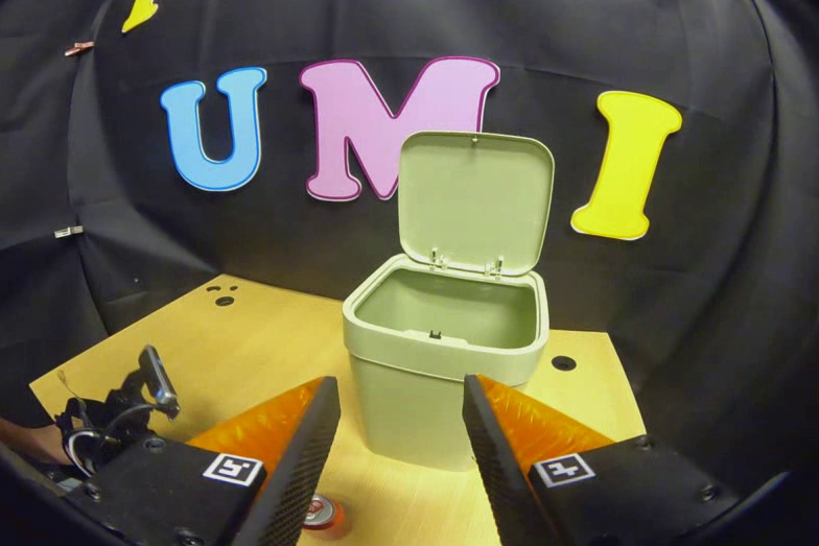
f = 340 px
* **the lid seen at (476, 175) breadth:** 19.6 cm.
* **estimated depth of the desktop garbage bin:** 49.1 cm.
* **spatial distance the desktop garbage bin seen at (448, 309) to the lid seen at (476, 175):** 22.8 cm.
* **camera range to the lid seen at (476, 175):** 40.1 cm.
